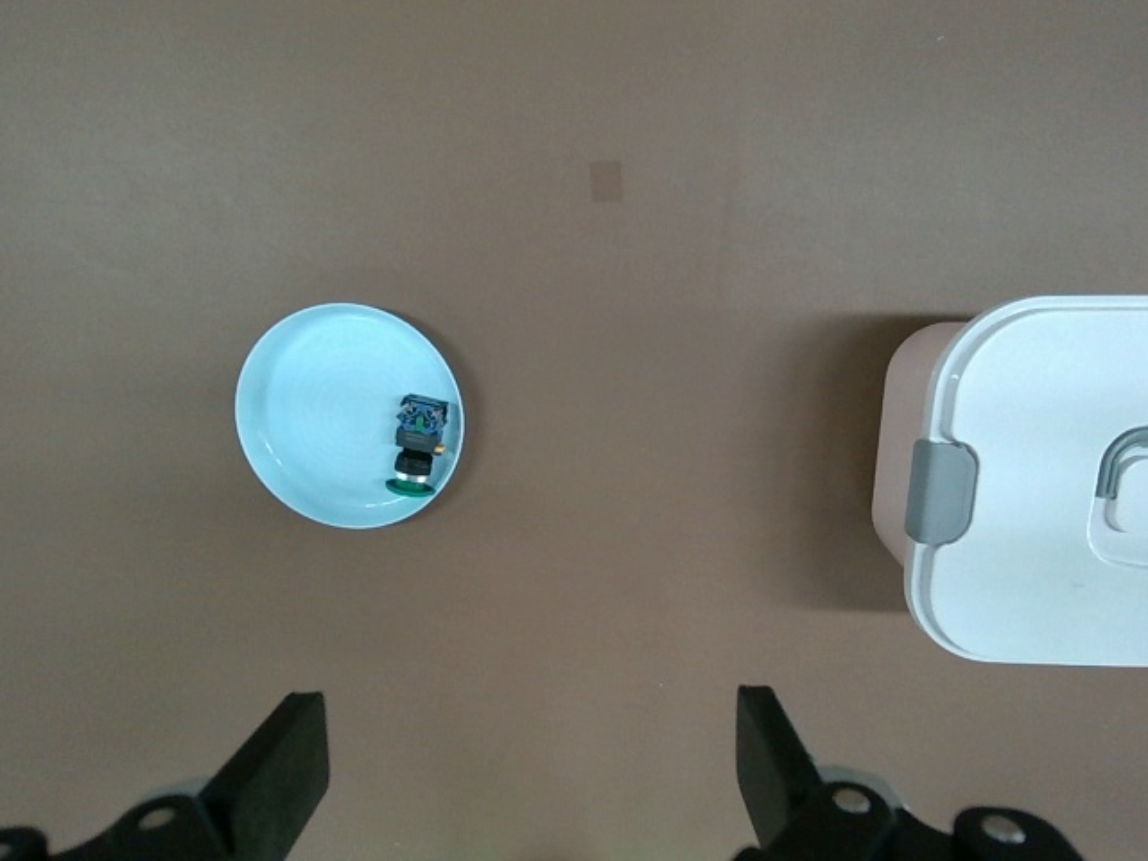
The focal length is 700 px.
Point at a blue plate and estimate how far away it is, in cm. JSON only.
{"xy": [325, 381], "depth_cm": 56.6}
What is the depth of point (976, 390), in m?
0.408
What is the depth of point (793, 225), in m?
0.535
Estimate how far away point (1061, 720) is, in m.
0.627
